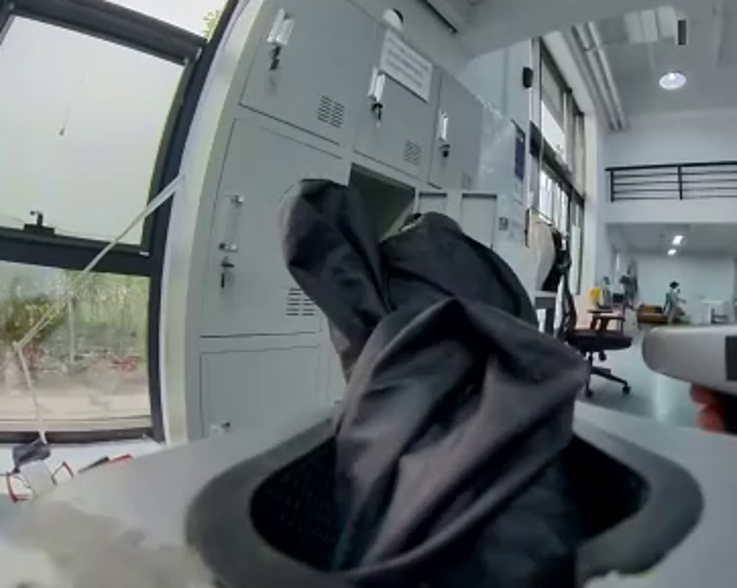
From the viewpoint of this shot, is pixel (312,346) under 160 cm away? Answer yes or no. yes
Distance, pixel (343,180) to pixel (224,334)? 42.1 cm
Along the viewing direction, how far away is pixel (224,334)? Pixel (224,334) sits about 58.8 cm away.
